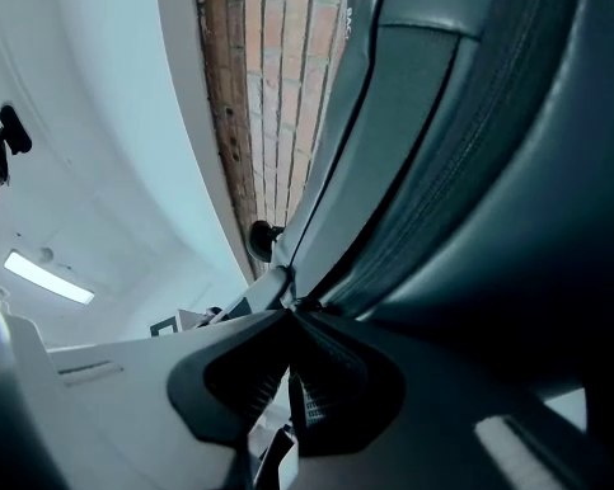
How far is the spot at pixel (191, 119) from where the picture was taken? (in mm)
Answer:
439 millimetres.
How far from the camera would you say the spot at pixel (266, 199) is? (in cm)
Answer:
80.5 centimetres.
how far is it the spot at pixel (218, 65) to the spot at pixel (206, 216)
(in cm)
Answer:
77.5 centimetres.
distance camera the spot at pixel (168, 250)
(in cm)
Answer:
265.8 centimetres.
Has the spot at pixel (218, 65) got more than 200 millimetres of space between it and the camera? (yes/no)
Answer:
Yes.
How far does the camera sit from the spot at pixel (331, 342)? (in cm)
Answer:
8.2 centimetres.
